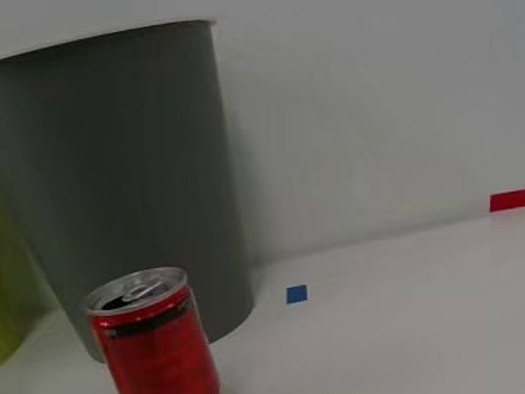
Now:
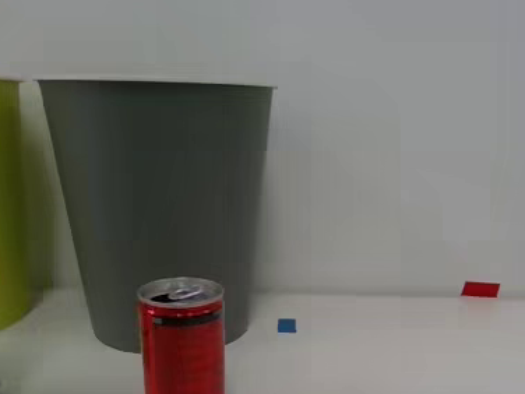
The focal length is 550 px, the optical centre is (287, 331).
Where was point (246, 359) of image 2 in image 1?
[255, 344]
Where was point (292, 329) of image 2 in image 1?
[303, 296]
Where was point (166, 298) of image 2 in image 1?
[121, 302]
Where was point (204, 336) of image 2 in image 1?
[174, 336]
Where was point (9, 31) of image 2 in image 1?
out of view
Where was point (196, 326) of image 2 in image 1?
[160, 327]
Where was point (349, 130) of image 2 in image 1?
[317, 55]
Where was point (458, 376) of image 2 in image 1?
[504, 308]
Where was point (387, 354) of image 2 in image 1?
[415, 300]
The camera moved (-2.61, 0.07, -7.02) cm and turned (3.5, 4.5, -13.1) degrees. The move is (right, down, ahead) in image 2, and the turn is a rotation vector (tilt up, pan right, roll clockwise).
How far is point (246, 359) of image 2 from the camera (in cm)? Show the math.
Match in image 1: (255, 344)
Lens distortion: small
With the camera's turn undone = (255, 344) rotated by (-3.5, -4.5, 13.1) degrees = (206, 365)
Parallax in x = 206 - 246 = -40 px
Pixels from centre = 206 - 287 = -81 px
Depth = (focal length * move right - pixels from centre * move ahead) / parallax = (550 * (-2.61) - (-81) * (-7.02)) / (-40) = (-1435.5 - 568.62) / (-40) = -2004.12 / (-40) = 50.1 cm
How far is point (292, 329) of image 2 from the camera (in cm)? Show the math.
Match in image 1: (303, 296)
Lens distortion: small
With the camera's turn undone = (303, 296) rotated by (-3.5, -4.5, 13.1) degrees = (264, 329)
Parallax in x = 264 - 292 = -28 px
Pixels from centre = 264 - 287 = -23 px
Depth = (focal length * move right - pixels from centre * move ahead) / parallax = (550 * (-2.61) - (-23) * (-7.02)) / (-28) = (-1435.5 - 161.46) / (-28) = -1596.96 / (-28) = 57.0 cm
